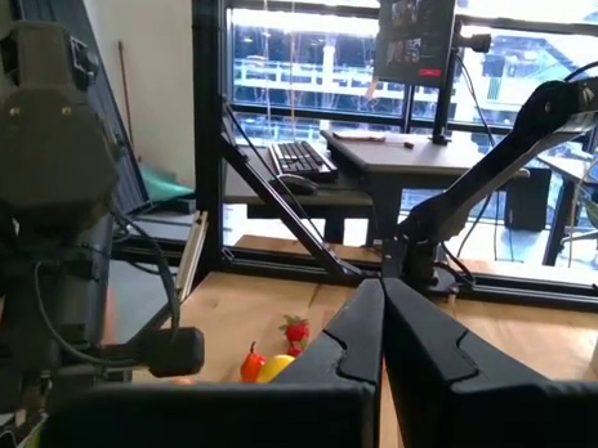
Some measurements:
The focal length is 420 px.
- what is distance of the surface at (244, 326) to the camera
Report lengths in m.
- Looks like 0.59 m.
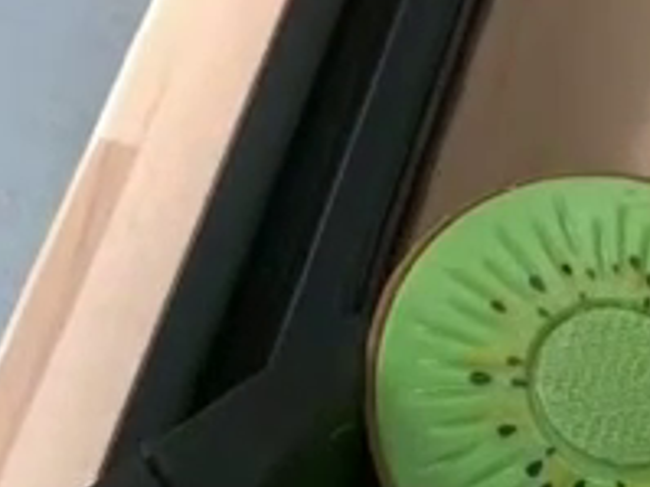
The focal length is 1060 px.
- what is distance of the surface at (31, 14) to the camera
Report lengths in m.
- Looks like 1.10 m.
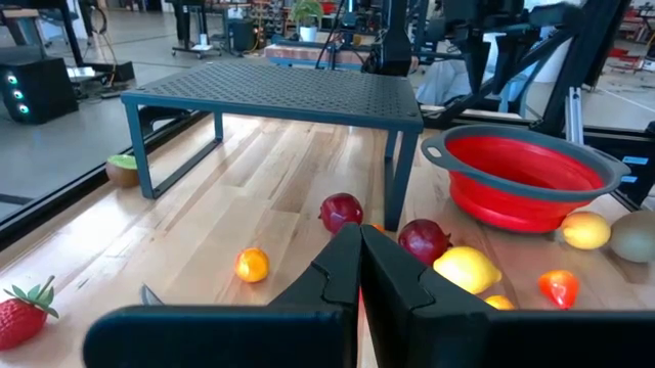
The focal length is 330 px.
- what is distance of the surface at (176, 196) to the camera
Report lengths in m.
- Looks like 0.43 m.
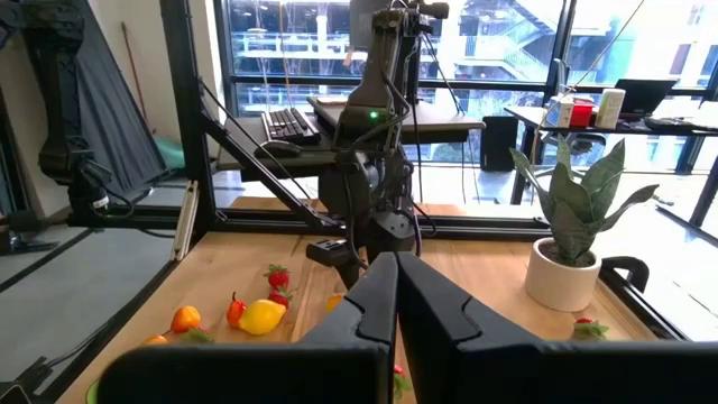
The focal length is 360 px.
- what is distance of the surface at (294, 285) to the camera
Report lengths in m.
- Looks like 0.57 m.
